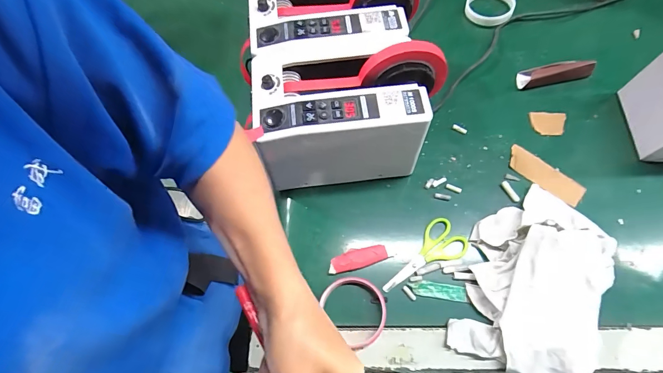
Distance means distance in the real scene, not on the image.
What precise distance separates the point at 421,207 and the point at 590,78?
38.5 centimetres

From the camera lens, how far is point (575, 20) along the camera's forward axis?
25.02 inches

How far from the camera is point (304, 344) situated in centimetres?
21.5

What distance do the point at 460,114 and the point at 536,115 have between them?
0.12m

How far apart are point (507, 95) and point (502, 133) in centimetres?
7.8

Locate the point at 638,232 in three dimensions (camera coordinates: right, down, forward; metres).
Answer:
(0.430, 0.065, 0.486)

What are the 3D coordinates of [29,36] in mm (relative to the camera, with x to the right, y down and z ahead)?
(-143, -71, 169)

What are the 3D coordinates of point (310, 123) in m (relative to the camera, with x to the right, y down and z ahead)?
(-0.024, -0.072, 0.400)

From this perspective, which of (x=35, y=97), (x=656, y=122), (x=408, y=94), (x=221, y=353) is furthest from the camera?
(x=656, y=122)

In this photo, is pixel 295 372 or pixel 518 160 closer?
pixel 295 372

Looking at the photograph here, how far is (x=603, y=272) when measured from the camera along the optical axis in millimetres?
421

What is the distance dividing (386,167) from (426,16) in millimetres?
335

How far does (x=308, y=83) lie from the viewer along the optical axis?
1.452ft

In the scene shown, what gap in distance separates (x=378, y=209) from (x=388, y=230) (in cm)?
3.5

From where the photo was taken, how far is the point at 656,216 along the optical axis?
0.49 meters

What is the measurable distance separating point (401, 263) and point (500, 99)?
326 mm

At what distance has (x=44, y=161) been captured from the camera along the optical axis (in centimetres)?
19.4

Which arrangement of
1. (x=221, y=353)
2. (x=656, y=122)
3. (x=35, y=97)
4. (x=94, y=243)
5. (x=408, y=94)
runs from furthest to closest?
(x=656, y=122) > (x=221, y=353) > (x=408, y=94) > (x=94, y=243) > (x=35, y=97)

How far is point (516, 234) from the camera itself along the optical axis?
450 mm

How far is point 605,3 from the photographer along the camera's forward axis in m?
0.65

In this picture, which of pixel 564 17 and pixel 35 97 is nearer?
pixel 35 97

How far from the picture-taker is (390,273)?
471mm

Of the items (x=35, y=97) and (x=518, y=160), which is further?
(x=518, y=160)
